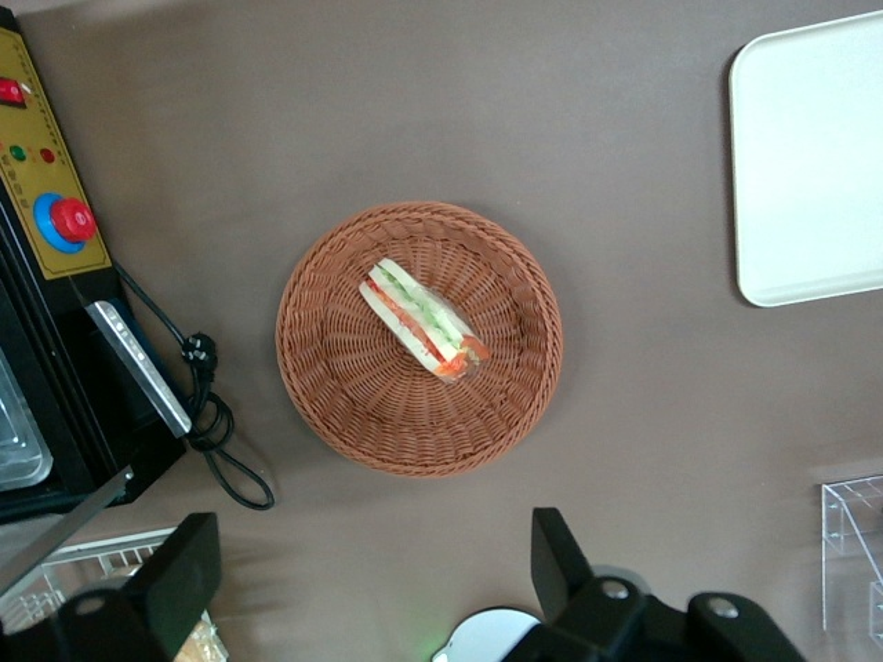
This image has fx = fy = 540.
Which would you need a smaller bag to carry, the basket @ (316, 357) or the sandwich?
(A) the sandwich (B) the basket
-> (A)
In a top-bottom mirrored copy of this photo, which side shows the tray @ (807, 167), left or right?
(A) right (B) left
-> (A)
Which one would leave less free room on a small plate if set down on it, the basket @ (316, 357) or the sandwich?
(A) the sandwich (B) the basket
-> (B)
